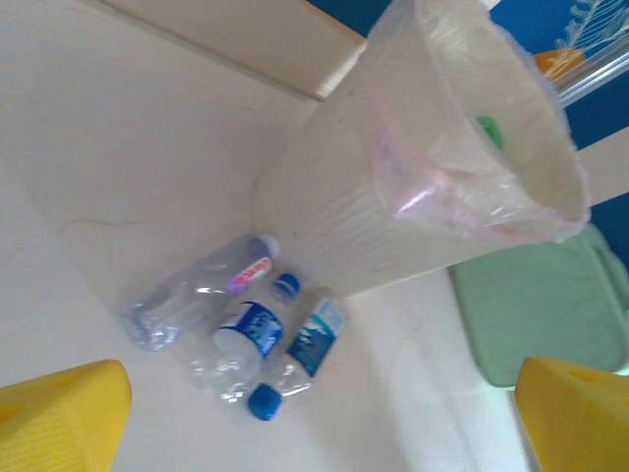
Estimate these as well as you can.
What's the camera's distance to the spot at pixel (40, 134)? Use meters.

roughly 0.380 m

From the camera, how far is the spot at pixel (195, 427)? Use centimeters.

roughly 36.0 cm

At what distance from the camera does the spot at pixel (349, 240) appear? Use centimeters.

roughly 38.7 cm

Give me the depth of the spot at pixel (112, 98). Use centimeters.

roughly 44.4 cm

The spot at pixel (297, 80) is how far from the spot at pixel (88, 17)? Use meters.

roughly 0.315 m

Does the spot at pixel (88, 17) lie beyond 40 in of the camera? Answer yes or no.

no

